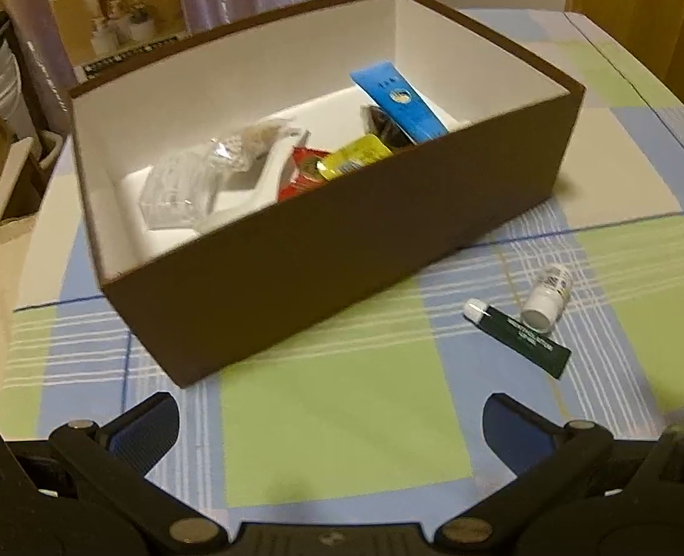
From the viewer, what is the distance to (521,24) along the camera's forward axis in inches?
23.28

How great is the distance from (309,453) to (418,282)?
0.145 m

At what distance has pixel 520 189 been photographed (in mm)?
332

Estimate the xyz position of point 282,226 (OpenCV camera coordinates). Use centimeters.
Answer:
(-2.9, -2.6, 23.0)

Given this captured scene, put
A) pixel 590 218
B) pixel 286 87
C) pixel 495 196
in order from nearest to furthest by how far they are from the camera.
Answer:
pixel 495 196 → pixel 590 218 → pixel 286 87

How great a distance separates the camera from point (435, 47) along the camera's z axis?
41.2 cm

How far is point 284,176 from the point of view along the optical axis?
1.256 ft

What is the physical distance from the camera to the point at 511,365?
289 mm

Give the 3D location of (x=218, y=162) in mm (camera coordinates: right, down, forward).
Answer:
(-102, -96, 367)

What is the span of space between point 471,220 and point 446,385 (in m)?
0.119

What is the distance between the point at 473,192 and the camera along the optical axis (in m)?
0.299

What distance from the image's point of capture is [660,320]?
0.976ft

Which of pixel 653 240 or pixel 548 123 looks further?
pixel 653 240

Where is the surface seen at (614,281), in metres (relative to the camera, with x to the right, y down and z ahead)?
(0.215, 0.002, 0.323)

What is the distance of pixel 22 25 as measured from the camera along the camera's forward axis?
1082mm

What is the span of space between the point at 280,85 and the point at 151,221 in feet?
0.617

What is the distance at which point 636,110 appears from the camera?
18.04 inches

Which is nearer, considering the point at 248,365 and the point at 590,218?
the point at 248,365

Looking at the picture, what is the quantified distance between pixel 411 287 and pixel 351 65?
10.53 inches

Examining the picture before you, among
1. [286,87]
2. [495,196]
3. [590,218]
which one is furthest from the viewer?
[286,87]

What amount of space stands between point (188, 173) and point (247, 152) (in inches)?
2.20

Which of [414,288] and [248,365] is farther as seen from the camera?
[414,288]

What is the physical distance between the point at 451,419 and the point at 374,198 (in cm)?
13.9
